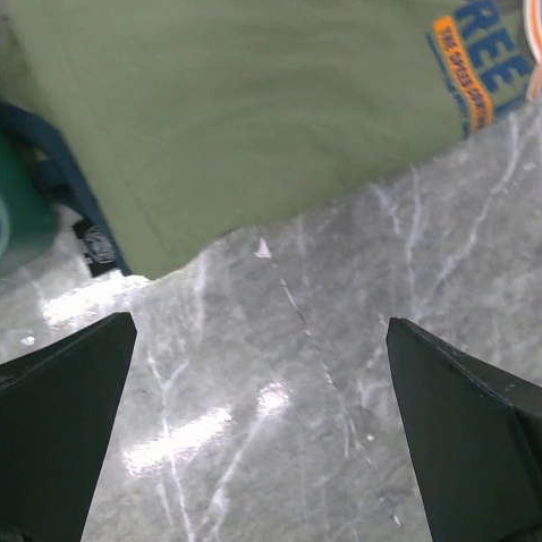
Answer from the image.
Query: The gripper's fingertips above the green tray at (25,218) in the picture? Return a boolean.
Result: false
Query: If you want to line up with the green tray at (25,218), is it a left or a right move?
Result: left
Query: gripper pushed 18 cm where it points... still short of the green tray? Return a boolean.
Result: false
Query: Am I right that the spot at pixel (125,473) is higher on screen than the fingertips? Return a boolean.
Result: false
